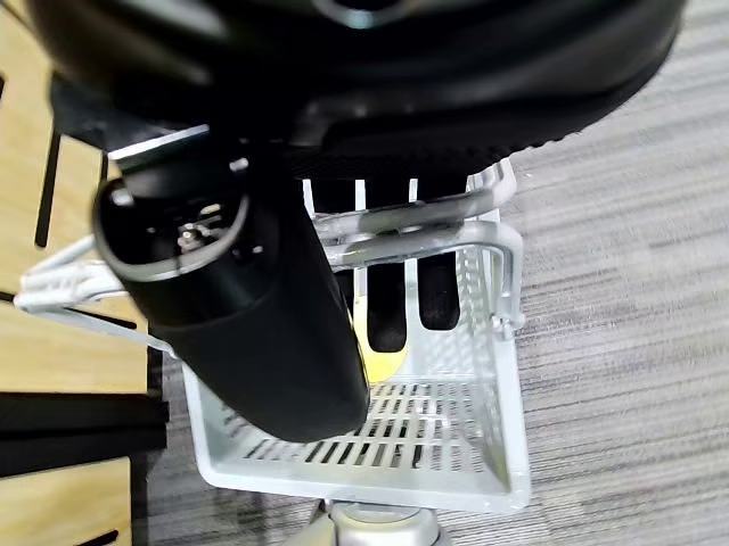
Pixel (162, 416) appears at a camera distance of 25 inches.
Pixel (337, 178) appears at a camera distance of 3 inches.
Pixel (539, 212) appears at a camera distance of 25 inches.
